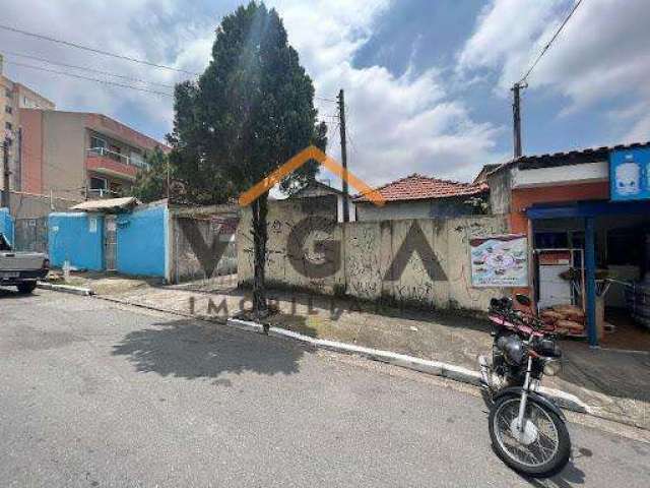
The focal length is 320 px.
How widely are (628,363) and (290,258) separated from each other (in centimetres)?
692

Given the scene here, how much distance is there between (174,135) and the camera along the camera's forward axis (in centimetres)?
648

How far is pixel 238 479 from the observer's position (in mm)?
2227

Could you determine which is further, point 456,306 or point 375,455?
point 456,306

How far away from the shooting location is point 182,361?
441cm

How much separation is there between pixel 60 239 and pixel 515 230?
57.9 feet

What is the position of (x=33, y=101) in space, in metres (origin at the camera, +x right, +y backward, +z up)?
(-34.20, -37.84, 16.71)

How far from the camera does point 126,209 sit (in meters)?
12.0

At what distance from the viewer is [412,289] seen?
731 cm

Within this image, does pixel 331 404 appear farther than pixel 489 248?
No

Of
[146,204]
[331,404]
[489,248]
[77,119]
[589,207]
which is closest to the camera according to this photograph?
[331,404]

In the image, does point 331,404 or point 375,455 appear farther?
point 331,404

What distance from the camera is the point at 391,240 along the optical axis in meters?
7.54

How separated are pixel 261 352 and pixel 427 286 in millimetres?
3985

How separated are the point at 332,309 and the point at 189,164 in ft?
14.4

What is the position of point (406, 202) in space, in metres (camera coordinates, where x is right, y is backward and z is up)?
(3.37, -13.30, 1.69)

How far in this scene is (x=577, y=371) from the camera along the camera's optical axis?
4.50m

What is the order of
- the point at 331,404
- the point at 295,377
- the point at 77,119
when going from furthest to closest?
1. the point at 77,119
2. the point at 295,377
3. the point at 331,404

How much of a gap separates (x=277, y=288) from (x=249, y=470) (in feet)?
22.4

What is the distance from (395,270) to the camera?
24.7 ft

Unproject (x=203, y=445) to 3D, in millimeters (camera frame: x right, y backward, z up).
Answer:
(-968, -2578, -1609)

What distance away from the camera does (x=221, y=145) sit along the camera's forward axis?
20.2 ft

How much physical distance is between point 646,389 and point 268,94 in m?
7.04
